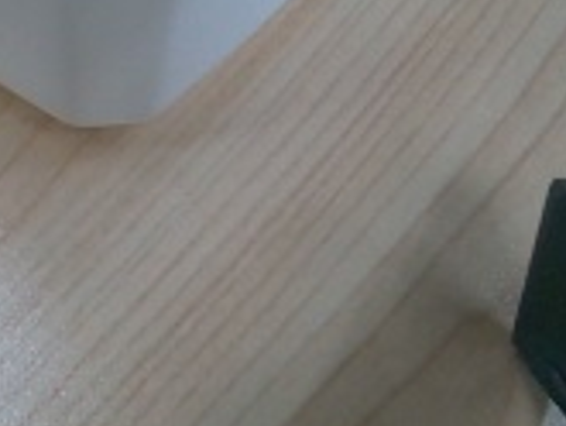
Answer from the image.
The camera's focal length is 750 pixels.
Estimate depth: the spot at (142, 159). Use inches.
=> 4.2 inches, roughly.
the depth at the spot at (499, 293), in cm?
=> 11.2 centimetres.
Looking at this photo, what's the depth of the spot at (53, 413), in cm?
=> It's about 9.1 centimetres away.
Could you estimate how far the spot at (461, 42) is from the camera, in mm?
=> Around 128 millimetres.
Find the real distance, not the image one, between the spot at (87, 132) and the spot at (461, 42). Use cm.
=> About 6.2 centimetres, straight-line.
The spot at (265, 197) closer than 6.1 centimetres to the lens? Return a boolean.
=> false
